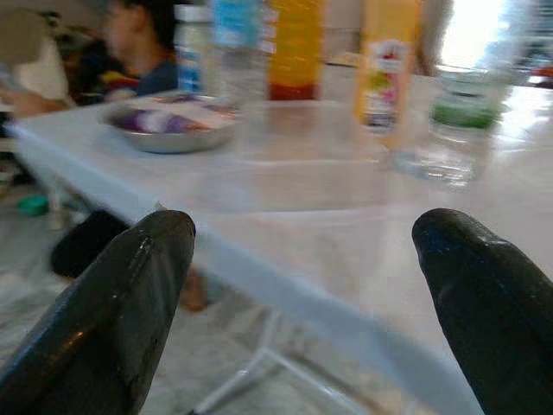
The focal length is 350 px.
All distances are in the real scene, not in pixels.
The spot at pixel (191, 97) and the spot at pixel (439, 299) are 46.8 cm apart.
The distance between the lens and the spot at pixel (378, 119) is 39.4 cm.
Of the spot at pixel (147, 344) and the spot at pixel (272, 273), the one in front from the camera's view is the spot at pixel (147, 344).
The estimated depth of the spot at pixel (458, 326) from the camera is 8.0 cm.
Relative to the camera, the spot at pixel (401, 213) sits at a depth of 31.3 cm.
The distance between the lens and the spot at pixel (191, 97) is 49.3 cm.
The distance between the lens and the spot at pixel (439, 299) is 8.8 cm.
